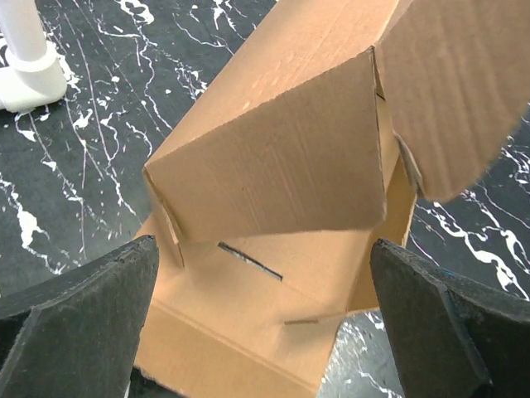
What side-to-side motion aligns the claw with the box seen at (354,115)? (Unit: millimetres) A rough figure will do. Write numbers in words. twenty-nine millimetres to the right
What depth does the camera see the box seen at (354,115) at? (Unit: millimetres) A rough figure will do. Write numbers in words. one hundred twelve millimetres
